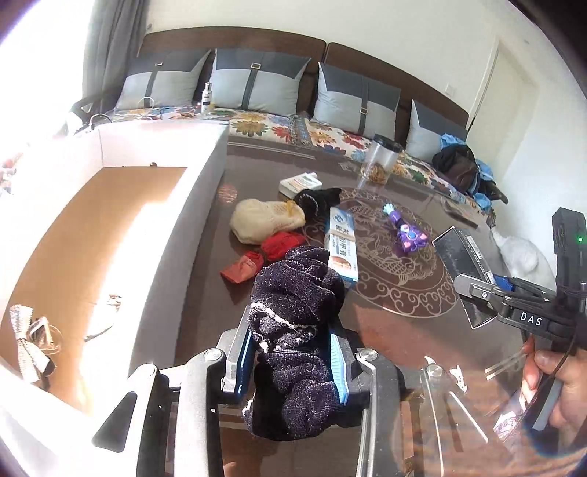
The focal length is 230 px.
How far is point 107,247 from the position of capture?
0.240 metres

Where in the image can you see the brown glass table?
(385, 330)

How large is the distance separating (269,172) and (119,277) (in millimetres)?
355

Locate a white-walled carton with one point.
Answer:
(206,191)

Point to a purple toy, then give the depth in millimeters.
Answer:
[407,235], 381 millimeters

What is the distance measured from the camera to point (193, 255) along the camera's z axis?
25.9cm

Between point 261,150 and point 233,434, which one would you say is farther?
point 261,150

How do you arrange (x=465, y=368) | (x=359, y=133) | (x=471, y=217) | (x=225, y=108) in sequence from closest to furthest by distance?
(x=465, y=368) < (x=471, y=217) < (x=225, y=108) < (x=359, y=133)

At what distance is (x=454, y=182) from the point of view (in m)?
1.097

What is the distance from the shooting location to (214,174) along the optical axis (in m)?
0.321

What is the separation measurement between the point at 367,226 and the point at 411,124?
1.396 meters

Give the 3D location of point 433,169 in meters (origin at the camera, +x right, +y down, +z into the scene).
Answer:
(0.988, -0.579, 1.226)

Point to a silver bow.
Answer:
(27, 345)

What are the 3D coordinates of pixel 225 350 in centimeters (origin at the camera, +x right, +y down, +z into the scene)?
(-2.6, 4.1, 8.7)

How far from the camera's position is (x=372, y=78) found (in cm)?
108.0

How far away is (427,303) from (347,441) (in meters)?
0.244

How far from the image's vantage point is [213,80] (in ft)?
3.205

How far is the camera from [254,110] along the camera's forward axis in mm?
1070

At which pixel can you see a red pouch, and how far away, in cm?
(281, 245), 28.7 cm

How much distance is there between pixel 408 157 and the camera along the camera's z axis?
120.9 centimetres

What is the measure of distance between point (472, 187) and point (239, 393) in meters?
1.684

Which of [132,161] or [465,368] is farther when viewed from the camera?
[132,161]

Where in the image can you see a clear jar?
(378, 161)
